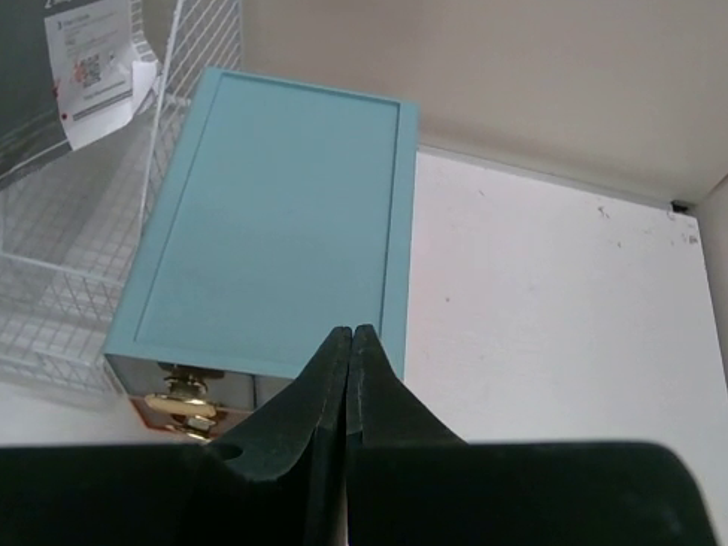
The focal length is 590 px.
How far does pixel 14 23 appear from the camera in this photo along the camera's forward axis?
0.32m

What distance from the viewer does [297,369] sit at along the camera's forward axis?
32.2cm

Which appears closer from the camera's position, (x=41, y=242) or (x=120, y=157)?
(x=41, y=242)

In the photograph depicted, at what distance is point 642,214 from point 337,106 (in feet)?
1.22

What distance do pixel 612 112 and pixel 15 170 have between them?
50.8cm

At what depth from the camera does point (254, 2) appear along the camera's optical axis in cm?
53.9

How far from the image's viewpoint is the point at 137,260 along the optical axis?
342 millimetres

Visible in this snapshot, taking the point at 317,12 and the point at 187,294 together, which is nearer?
the point at 187,294

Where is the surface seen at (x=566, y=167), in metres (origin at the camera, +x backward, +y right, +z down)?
(-0.636, 0.221, -0.115)

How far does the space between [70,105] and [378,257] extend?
21.7 centimetres

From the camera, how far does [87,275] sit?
16.26 inches

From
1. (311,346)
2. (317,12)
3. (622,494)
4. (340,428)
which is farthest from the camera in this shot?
(317,12)

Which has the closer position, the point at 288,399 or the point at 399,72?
the point at 288,399

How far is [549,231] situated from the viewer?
23.13 inches

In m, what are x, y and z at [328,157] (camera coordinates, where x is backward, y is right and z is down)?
(-0.403, -0.024, -0.079)

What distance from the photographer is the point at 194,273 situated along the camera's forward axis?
345 mm

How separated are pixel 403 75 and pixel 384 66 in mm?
21

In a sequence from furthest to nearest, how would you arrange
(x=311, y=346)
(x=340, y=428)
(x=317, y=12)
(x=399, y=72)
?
(x=399, y=72), (x=317, y=12), (x=311, y=346), (x=340, y=428)

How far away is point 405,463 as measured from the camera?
0.109 feet

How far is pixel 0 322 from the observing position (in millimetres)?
462

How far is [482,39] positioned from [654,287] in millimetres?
290

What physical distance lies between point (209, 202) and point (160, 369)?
0.356 ft

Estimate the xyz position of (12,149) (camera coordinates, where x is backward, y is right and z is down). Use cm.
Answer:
(-34.9, -20.8, -7.3)
